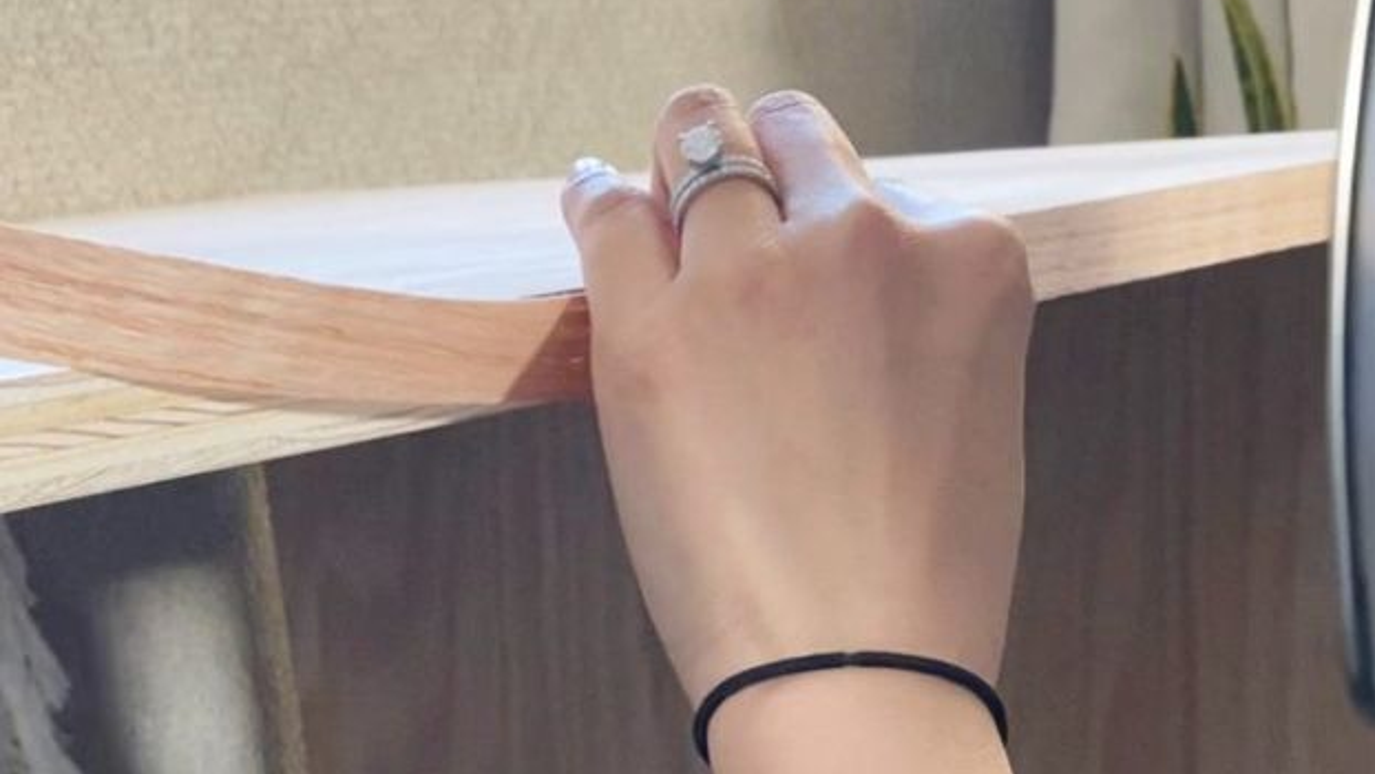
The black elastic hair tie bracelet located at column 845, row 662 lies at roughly 59 cm from the camera.
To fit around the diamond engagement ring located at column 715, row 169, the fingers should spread 2 cm.
